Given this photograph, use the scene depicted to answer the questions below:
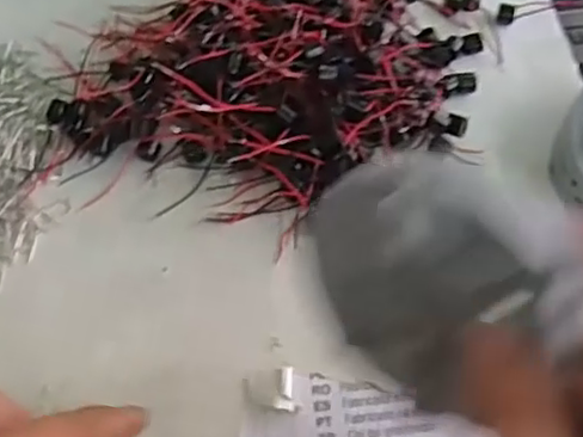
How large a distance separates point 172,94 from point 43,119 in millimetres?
73

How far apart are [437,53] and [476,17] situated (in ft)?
0.128

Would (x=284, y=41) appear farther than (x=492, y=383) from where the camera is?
Yes

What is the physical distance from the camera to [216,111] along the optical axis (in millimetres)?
378

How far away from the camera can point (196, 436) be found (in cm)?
34.3

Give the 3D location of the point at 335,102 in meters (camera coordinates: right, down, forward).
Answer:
(0.022, -0.060, 0.386)

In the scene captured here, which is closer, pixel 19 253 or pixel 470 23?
pixel 19 253

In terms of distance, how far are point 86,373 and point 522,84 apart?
0.912 ft

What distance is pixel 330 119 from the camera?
0.382 meters

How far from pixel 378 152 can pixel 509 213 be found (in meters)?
0.072

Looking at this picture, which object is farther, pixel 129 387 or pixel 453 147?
pixel 453 147

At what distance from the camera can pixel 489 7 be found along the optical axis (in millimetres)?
437

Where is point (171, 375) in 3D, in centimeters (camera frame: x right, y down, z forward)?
(-5.6, 7.3, 35.6)

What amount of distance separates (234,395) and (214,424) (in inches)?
0.61

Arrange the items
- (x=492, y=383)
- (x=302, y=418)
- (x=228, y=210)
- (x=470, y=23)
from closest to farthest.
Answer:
1. (x=492, y=383)
2. (x=302, y=418)
3. (x=228, y=210)
4. (x=470, y=23)

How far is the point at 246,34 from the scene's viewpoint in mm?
396

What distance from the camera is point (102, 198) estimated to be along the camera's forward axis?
15.31 inches

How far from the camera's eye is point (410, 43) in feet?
1.375

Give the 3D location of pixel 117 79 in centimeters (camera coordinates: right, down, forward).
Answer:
(-9.6, -7.7, 40.8)

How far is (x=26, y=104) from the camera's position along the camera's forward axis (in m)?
0.406

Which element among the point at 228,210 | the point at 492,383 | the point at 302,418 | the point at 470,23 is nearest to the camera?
the point at 492,383

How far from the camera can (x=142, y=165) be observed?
0.394m

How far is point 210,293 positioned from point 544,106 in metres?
0.209
